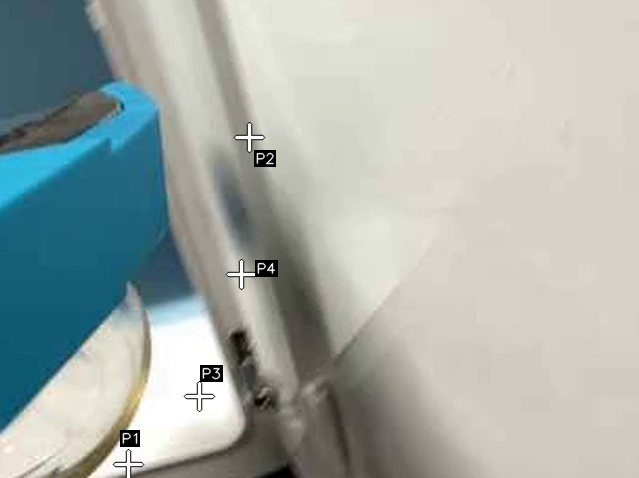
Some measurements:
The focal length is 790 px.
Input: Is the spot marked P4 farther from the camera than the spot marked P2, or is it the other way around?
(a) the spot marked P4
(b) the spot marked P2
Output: a
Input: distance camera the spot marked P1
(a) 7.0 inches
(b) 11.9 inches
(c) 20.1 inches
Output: b
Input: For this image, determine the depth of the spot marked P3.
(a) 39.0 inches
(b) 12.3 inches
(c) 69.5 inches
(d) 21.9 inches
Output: b
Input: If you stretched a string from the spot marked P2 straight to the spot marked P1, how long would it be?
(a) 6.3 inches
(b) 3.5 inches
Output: a
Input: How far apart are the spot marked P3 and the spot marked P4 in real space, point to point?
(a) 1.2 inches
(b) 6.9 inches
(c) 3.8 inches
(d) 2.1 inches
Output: c
